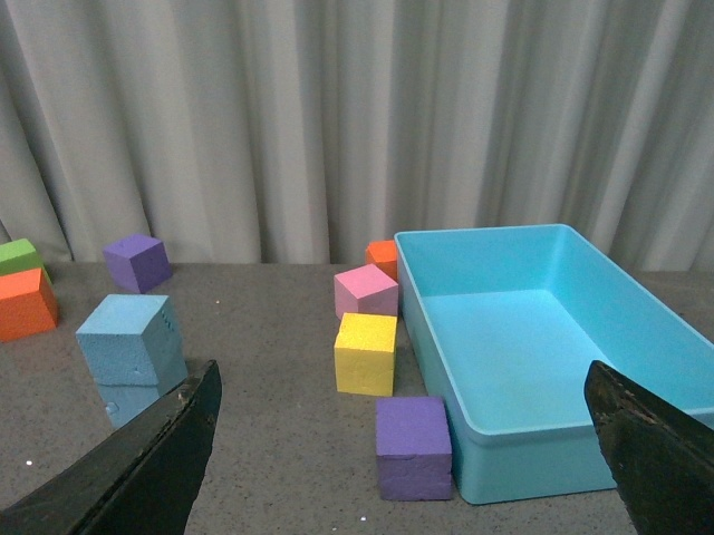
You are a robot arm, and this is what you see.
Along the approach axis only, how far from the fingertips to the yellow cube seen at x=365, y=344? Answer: 27 cm
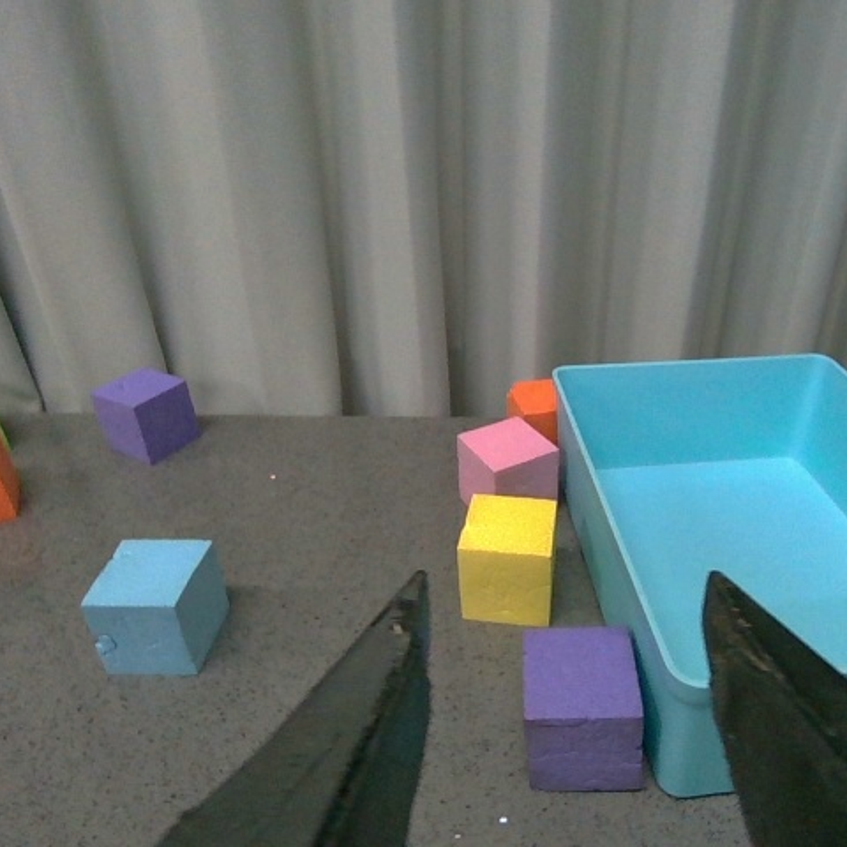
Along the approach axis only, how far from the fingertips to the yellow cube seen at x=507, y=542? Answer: 27 cm
